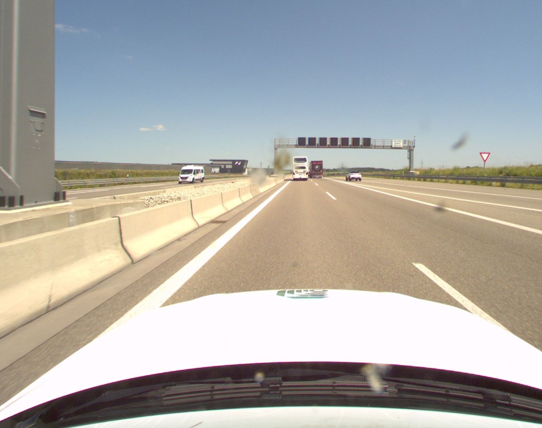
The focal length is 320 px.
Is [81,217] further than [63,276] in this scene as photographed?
Yes

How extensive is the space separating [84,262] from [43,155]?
6.37 ft

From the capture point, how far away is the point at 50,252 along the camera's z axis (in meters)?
4.28

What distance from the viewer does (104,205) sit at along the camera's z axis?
19.9ft

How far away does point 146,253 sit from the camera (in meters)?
6.23

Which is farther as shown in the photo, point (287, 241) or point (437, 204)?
point (437, 204)

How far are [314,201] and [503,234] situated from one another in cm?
977

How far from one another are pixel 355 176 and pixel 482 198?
99.7ft

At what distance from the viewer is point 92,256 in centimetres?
500

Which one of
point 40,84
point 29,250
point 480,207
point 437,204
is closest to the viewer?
point 29,250

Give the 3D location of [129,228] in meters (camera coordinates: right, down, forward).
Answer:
(-2.51, 0.23, 6.04)

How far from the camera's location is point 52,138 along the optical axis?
213 inches

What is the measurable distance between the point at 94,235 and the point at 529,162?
110ft

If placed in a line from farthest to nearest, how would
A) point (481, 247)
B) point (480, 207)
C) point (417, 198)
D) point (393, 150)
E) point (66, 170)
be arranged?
point (393, 150), point (66, 170), point (417, 198), point (480, 207), point (481, 247)

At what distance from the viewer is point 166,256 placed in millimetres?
6103

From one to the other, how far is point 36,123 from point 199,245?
3.46 m

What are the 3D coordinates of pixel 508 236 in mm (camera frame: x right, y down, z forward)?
(5200, 491, 6579)

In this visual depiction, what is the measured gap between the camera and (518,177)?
2641cm

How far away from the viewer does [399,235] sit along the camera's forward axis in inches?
281

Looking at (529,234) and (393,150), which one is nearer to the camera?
(529,234)

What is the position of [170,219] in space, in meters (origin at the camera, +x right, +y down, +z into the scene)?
(-2.32, 0.09, 7.76)

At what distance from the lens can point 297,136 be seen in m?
52.6

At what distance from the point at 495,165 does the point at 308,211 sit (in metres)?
29.1
